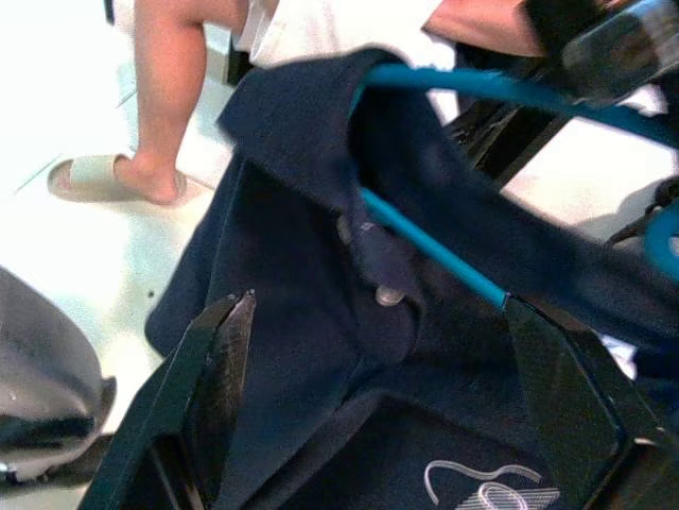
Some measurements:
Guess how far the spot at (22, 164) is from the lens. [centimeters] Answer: 78.4cm
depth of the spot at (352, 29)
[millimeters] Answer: 559mm
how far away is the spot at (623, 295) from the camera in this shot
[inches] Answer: 5.6in
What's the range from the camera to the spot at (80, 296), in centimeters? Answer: 71.4cm
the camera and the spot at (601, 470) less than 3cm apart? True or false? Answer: False
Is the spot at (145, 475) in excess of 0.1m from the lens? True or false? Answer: False
